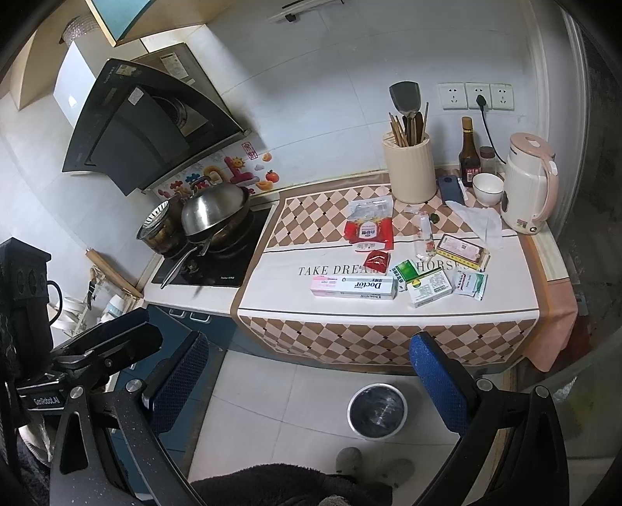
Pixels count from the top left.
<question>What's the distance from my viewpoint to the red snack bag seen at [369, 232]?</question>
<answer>72.7cm</answer>
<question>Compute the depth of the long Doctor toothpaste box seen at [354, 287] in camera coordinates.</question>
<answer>58.9cm</answer>
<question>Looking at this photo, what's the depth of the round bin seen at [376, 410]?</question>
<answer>100.8cm</answer>
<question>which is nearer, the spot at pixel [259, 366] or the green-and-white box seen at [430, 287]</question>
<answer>the green-and-white box seen at [430, 287]</answer>
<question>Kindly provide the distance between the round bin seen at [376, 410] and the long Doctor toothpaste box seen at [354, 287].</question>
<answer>81.7cm</answer>
